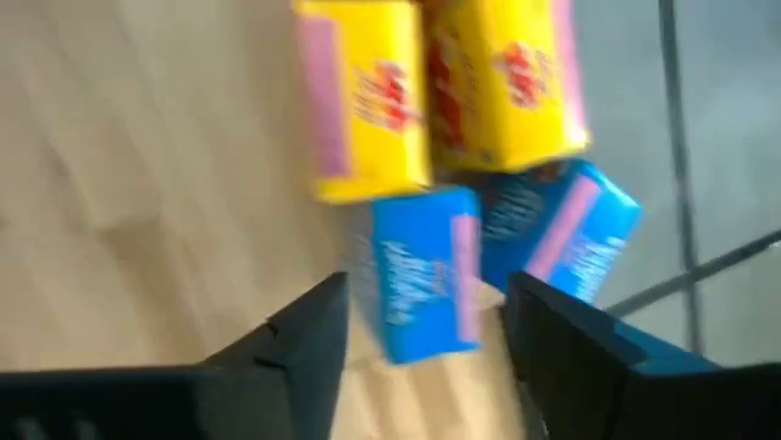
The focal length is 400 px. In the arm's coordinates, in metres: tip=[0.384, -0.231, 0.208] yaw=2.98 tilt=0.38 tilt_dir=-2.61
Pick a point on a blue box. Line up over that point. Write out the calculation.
Blue box: at (420, 287)
Going straight down, the gripper lands at: (389, 254)
Gap right in the image ~ 0.012 m
Gap up in the image ~ -0.014 m
Image right, in the arm's axes = (cos(yaw), sin(yaw)) = (cos(2.98), sin(2.98)) = (-0.987, 0.161)
Image up, in the arm's axes = (-sin(yaw), cos(yaw)) = (-0.161, -0.987)
Move = gap right * image right + gap up * image up = 0.012 * (-0.987, 0.161) + (-0.014) * (-0.161, -0.987) = (-0.010, 0.016) m
New position = tip + move = (0.384, -0.231) + (-0.010, 0.016) = (0.374, -0.215) m
Length of the move = sqrt((-0.010)**2 + 0.016**2) = 0.019 m
Already lined up (within 0.02 m)? 0.019 < 0.02, so yes
